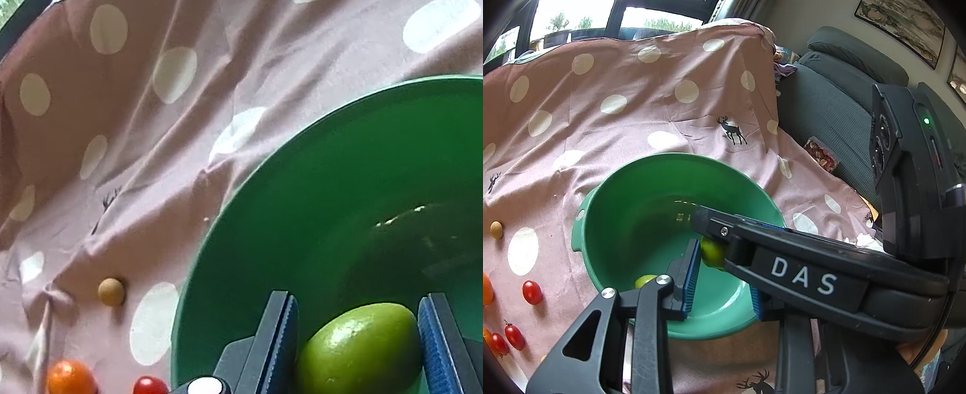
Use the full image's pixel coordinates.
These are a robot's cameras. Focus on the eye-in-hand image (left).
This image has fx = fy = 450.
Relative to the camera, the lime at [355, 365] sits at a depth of 9.7 centimetres.
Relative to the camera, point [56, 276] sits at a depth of 45.5 centimetres.
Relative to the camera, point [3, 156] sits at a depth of 72.1 centimetres.
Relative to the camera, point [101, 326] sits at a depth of 40.7 centimetres.
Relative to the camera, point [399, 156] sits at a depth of 21.2 centimetres.
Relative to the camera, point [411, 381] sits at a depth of 9.9 centimetres.
